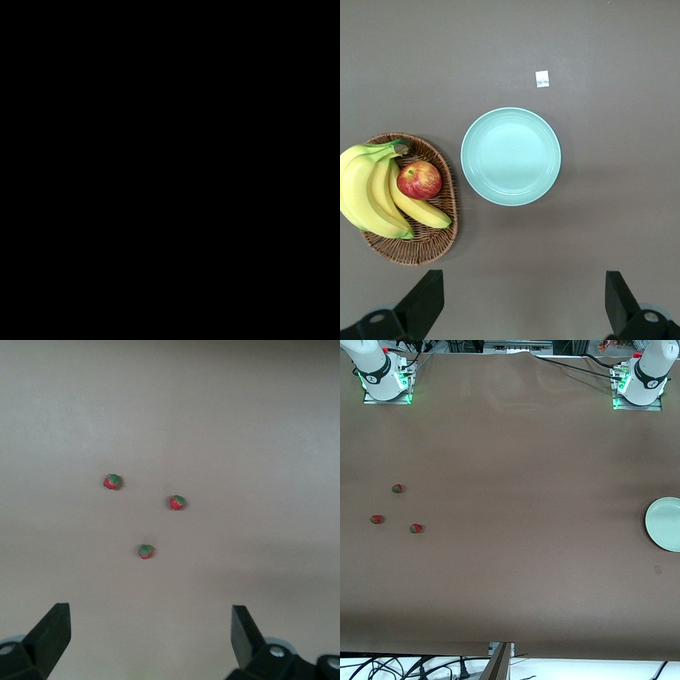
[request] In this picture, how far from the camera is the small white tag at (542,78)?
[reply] 21.2 inches
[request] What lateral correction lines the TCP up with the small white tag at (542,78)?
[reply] 0.3 inches to the right
